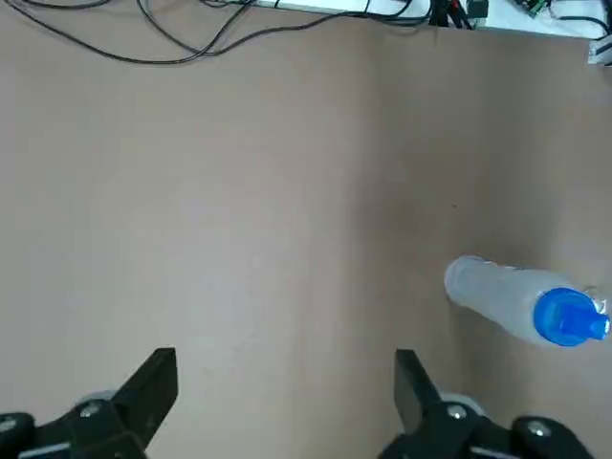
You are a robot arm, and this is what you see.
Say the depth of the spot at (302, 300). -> Roughly 634 millimeters
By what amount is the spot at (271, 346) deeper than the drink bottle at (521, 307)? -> Roughly 205 millimeters
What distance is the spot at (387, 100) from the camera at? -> Roughly 624 millimeters
